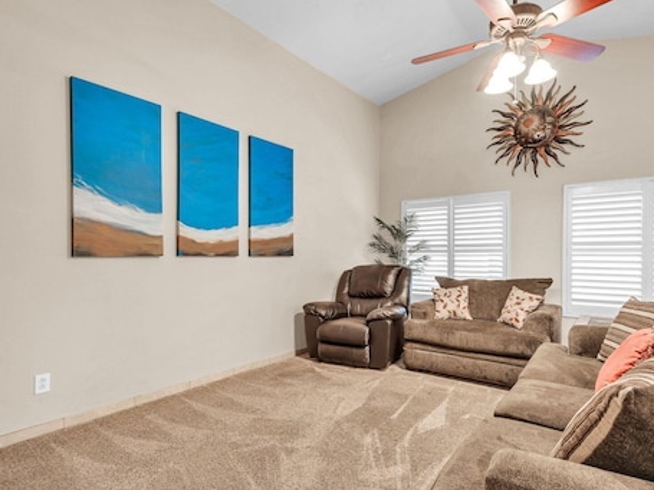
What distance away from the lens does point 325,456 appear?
85.8 inches

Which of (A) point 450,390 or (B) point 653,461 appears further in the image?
(A) point 450,390

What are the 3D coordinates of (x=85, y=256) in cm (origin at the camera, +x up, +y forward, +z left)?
(-9, 283, 166)

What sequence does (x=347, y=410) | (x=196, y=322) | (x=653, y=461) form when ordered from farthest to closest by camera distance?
1. (x=196, y=322)
2. (x=347, y=410)
3. (x=653, y=461)

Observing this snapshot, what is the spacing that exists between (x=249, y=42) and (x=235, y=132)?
0.95m

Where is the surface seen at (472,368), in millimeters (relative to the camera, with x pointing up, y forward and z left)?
(-1134, 3407, -1334)

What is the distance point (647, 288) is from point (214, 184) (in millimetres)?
4662

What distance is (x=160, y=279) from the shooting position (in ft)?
10.8

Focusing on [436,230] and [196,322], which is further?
[436,230]

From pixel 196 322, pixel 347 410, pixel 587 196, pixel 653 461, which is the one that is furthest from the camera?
pixel 587 196

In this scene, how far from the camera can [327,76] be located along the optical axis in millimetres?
5048

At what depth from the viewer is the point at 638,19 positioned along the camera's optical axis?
12.4 feet

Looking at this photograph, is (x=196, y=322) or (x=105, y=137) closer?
(x=105, y=137)

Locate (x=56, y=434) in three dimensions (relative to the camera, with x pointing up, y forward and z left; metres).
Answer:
(-1.22, 2.59, 1.72)

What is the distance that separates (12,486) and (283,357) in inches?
98.6

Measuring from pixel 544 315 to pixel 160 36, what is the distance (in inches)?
159

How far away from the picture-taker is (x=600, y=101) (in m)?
4.34

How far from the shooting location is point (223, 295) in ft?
12.3

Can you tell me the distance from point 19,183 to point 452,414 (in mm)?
3227

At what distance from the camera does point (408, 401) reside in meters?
2.97

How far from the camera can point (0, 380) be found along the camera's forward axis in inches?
97.1

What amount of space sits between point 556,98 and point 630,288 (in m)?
2.40

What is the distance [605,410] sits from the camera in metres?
0.92
